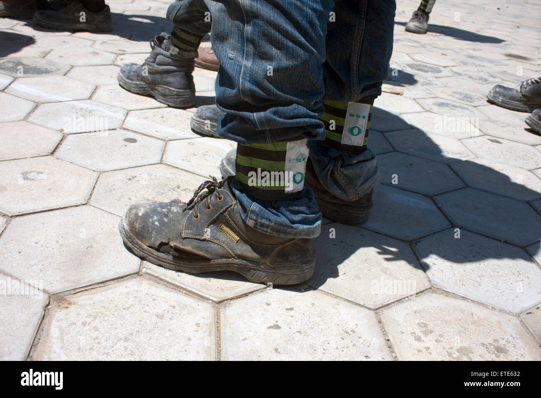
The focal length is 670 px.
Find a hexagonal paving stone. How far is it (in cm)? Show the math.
Position in the image: (129, 325)
Edge pixels: (43, 328), (214, 323)
Size in pixels = √((214 − 43)² + (328 − 323)²) = 171 px
Actual size ≈ 22.7 cm
Depth = focal length × actual size ÷ size in pixels = 670 × 22.7 ÷ 171 = 88.9 cm
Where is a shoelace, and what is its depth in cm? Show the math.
Position in the image: (205, 195)
Edge pixels: (185, 210), (224, 178)
Size in pixels = √((224 − 185)² + (210 − 178)²) = 50 px
Actual size ≈ 7.7 cm
Depth = focal length × actual size ÷ size in pixels = 670 × 7.7 ÷ 50 = 103.2 cm
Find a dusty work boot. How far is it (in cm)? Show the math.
Position in the image: (213, 239)
Edge pixels: (122, 217), (313, 263)
Size in pixels = √((313 − 122)² + (263 − 217)²) = 196 px
Actual size ≈ 29.0 cm
Depth = focal length × actual size ÷ size in pixels = 670 × 29.0 ÷ 196 = 99.1 cm
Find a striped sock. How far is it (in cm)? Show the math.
Position in the image: (271, 169)
Edge pixels: (234, 174), (306, 165)
Size in pixels = √((306 − 234)² + (174 − 165)²) = 73 px
Actual size ≈ 10.0 cm
Depth = focal length × actual size ÷ size in pixels = 670 × 10.0 ÷ 73 = 91.8 cm
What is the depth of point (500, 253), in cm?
113.1
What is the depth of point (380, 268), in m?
1.058
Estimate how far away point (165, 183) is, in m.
1.213
